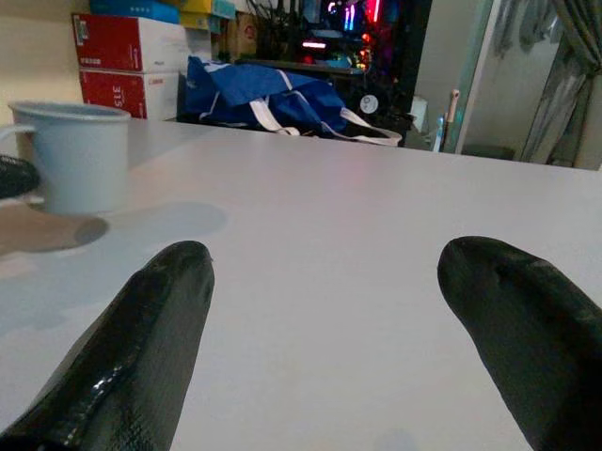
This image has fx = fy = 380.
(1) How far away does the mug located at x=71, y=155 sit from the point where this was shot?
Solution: Somewhere near 0.284 metres.
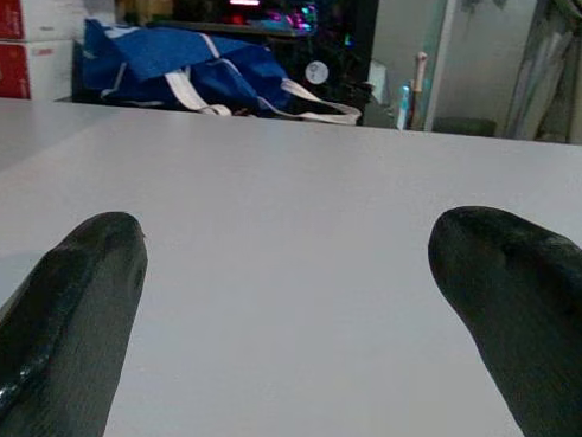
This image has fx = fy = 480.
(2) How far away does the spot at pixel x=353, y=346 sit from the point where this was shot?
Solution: Somewhere near 0.262 metres.
